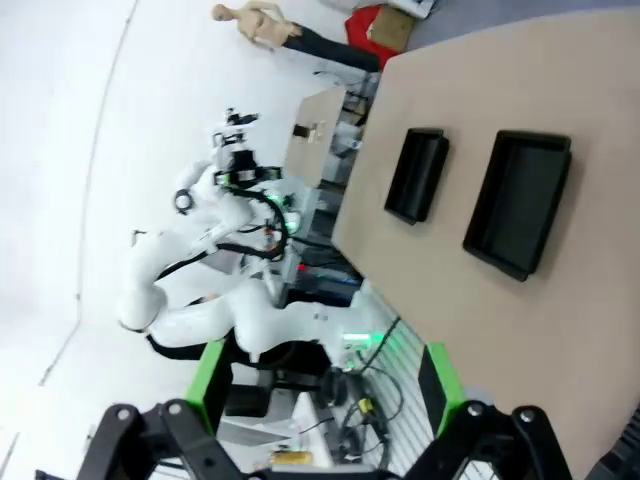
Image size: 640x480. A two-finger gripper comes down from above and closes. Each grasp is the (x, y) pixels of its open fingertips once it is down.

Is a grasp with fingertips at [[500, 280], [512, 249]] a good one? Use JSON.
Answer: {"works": true}

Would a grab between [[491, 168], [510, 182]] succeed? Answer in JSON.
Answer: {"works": true}

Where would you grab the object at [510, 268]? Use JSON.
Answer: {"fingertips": [[541, 208], [571, 220]]}

